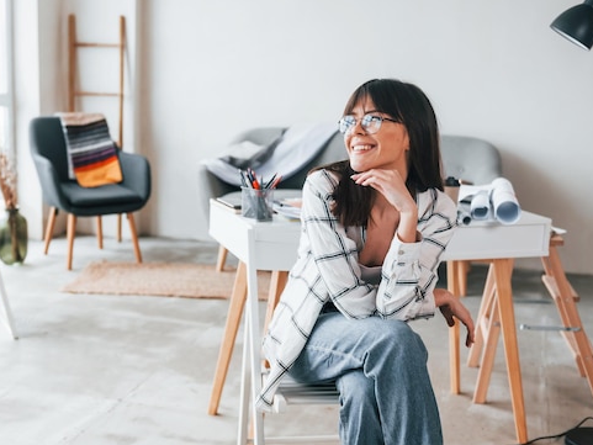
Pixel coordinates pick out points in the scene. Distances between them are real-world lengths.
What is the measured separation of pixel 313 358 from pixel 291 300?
0.54 ft

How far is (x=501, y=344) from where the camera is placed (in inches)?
159

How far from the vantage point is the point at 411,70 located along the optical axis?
559cm

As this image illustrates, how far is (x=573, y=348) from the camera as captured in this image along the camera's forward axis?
336cm

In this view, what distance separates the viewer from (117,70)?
19.7ft

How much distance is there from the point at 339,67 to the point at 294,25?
41 cm

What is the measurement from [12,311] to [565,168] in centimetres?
334

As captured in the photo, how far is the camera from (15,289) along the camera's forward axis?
4.68 meters

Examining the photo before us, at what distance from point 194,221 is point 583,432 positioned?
3.66m

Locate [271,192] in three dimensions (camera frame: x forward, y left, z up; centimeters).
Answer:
(271, 8, 9)

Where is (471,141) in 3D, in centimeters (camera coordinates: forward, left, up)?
(536, -105, 49)

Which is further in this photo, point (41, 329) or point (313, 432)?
point (41, 329)

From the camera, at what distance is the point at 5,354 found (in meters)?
3.65

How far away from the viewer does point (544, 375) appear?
364 cm

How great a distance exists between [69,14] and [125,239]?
1.59 m

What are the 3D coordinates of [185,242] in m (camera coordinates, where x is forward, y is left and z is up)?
(6.12, 0.77, -0.14)

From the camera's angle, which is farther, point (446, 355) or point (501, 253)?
point (446, 355)

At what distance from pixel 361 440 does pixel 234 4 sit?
14.3ft

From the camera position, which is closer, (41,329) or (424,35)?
(41,329)

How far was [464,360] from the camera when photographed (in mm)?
3802

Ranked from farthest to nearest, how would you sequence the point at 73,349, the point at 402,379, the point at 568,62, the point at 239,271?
the point at 568,62 → the point at 73,349 → the point at 239,271 → the point at 402,379

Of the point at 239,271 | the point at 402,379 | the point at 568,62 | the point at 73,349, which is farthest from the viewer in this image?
the point at 568,62

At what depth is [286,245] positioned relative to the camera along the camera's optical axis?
263cm
